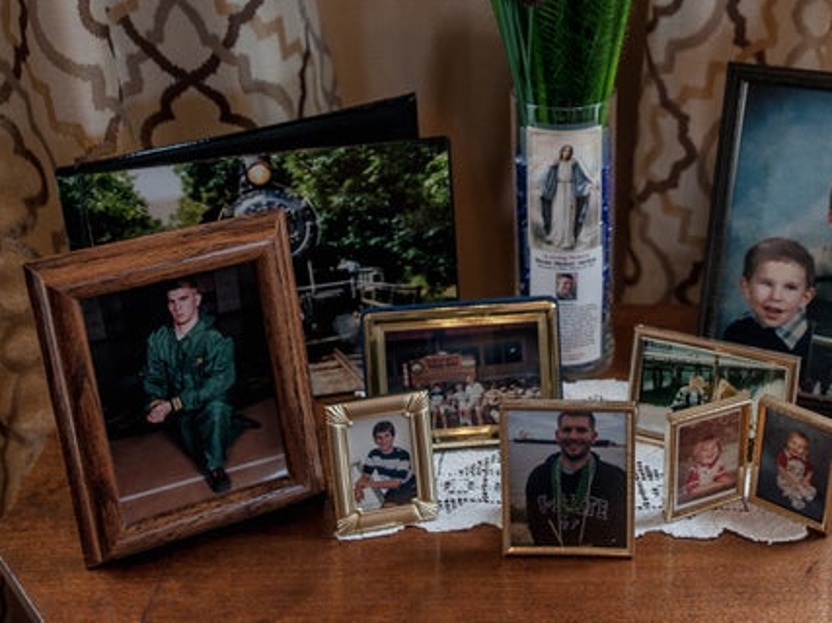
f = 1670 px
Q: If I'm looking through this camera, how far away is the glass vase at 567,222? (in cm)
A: 120.2 cm
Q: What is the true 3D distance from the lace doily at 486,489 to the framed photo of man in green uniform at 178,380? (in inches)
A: 8.7 in
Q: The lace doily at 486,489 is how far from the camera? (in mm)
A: 1138 mm
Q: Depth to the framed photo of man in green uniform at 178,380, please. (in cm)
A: 107.5 cm
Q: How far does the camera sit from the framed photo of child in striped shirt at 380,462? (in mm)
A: 1096 mm
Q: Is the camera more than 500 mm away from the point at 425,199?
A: yes
